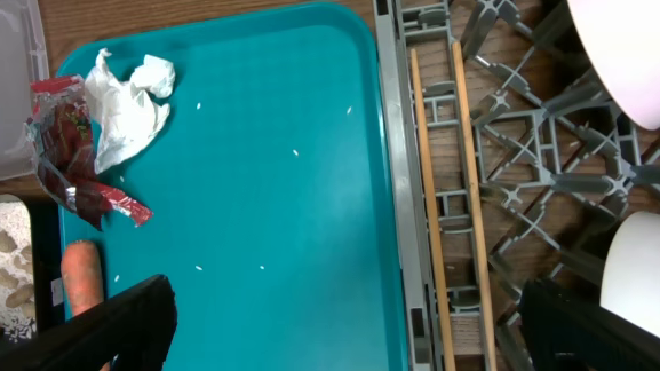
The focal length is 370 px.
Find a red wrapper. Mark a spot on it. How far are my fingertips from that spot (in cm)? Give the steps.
Where the fingertips would meet: at (347, 300), depth: about 9.5 cm
Red wrapper: at (71, 154), depth: about 30.2 cm
Forward = object depth - fingertip depth = 30.2 - 9.5 = 20.7 cm
Right of the fingertips: about -22.7 cm
Down from the fingertips: about -4.3 cm
Total distance = sqrt(forward^2 + right^2 + down^2) = sqrt(20.7^2 + (-22.7)^2 + (-4.3)^2) = 31.0 cm
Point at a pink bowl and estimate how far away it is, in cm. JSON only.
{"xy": [637, 39], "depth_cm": 16.8}
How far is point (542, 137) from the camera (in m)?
0.271
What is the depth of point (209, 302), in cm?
32.0
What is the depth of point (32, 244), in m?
0.309
